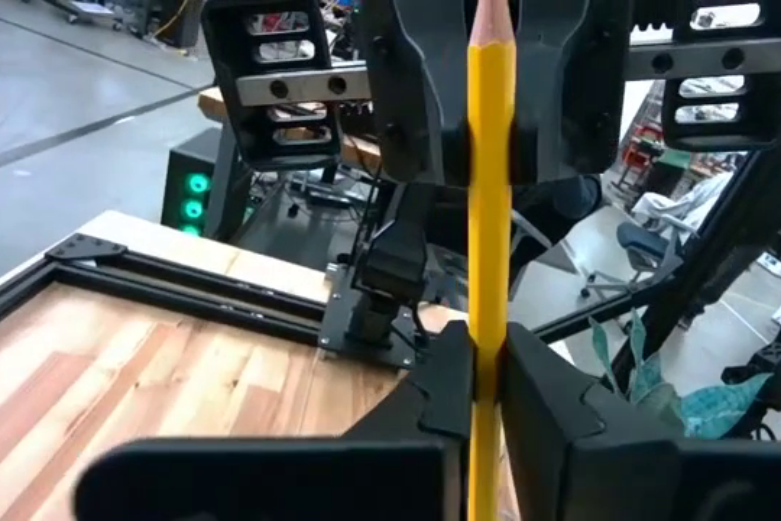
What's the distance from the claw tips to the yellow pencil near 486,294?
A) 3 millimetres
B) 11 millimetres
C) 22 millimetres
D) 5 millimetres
C
